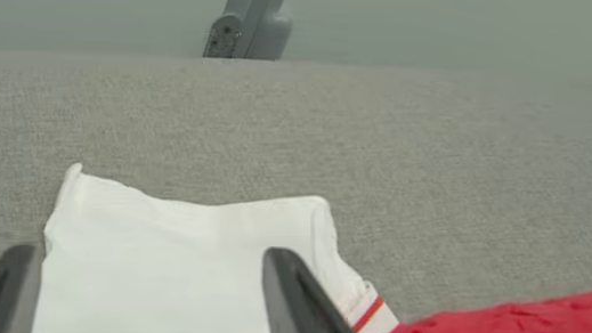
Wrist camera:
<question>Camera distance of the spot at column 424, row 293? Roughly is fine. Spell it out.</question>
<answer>Twenty-seven centimetres.</answer>
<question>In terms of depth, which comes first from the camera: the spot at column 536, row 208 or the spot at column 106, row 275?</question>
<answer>The spot at column 106, row 275.</answer>
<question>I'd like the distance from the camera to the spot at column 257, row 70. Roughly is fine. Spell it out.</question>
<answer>Thirty-nine centimetres.</answer>
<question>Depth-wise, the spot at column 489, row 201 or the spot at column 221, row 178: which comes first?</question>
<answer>The spot at column 221, row 178.</answer>
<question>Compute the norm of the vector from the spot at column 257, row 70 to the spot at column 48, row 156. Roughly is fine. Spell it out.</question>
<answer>Eighteen centimetres.</answer>
